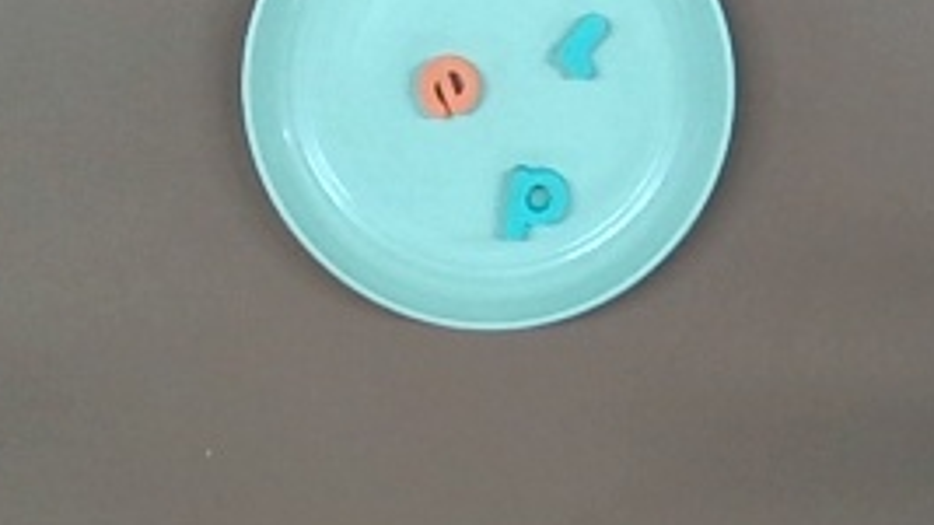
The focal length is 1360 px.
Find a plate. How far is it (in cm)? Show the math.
Pixel: (487, 54)
Edges: (243, 85), (732, 85)
Apparent size = 732 - 243 = 489 px
Actual size ~ 19.8 cm
Distance = focal length * actual size / apparent size = 1360 * 19.8 / 489 = 55.1 cm
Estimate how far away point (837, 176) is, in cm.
57.3
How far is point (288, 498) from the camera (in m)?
0.609
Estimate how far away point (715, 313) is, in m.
0.586
